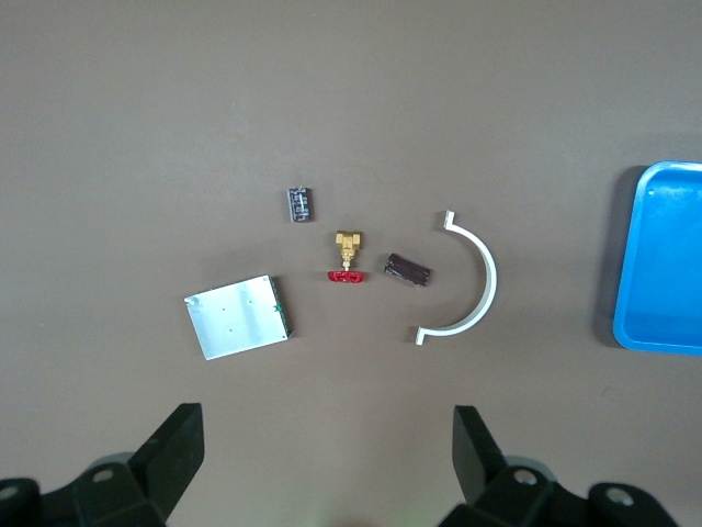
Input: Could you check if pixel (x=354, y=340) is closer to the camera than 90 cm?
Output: yes
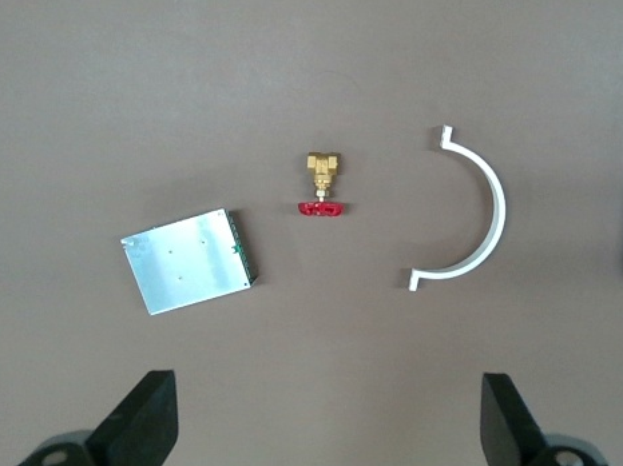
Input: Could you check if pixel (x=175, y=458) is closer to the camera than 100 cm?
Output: yes
